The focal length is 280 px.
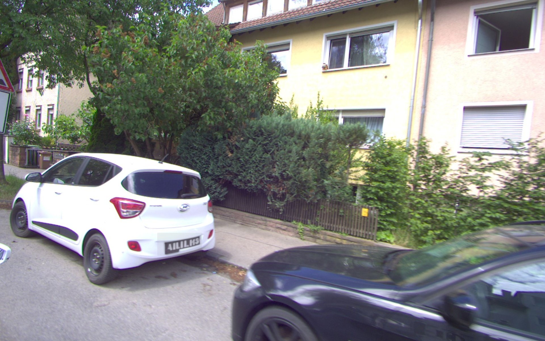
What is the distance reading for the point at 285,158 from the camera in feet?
19.6

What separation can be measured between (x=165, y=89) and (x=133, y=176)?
3.53 m

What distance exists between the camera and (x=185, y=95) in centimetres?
659

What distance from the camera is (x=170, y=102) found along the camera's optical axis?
242 inches

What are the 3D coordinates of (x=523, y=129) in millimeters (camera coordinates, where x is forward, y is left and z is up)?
(7741, -6906, 1303)

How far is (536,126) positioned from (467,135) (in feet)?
4.98

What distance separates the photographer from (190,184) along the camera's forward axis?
420 cm

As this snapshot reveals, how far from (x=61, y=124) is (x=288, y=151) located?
1705 cm

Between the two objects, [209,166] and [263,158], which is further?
[209,166]

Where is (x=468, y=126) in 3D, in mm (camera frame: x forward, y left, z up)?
(8394, -5845, 1477)

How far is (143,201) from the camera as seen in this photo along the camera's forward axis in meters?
3.32

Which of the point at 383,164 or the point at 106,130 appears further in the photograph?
the point at 106,130

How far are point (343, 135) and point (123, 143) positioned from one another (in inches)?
384

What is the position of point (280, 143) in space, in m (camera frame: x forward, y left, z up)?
(6.15, -0.16, 0.72)

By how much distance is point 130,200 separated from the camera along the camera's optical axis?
10.8 feet

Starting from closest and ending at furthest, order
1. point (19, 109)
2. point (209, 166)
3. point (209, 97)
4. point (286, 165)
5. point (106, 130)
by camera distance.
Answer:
point (286, 165) → point (209, 97) → point (209, 166) → point (106, 130) → point (19, 109)

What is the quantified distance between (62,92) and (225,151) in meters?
18.6

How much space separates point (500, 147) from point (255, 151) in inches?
278

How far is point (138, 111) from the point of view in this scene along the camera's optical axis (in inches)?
212

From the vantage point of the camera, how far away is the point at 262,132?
641cm

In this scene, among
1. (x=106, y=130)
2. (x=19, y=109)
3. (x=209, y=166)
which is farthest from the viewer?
(x=19, y=109)

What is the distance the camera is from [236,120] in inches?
263

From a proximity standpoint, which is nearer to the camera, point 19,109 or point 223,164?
point 223,164
